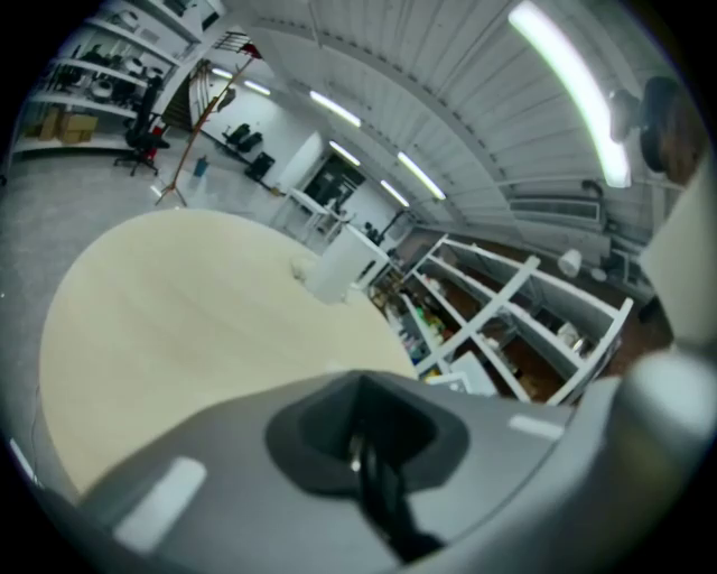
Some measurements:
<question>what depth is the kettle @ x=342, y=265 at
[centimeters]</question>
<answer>52.4 centimeters</answer>
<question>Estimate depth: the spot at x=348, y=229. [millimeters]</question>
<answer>504 millimeters</answer>
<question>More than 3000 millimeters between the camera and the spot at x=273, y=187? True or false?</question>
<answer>true</answer>
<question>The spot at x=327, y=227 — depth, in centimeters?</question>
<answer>432.1 centimeters</answer>
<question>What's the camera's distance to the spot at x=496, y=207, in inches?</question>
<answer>92.0 inches</answer>
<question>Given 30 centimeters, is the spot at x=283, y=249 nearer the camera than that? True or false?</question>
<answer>false</answer>
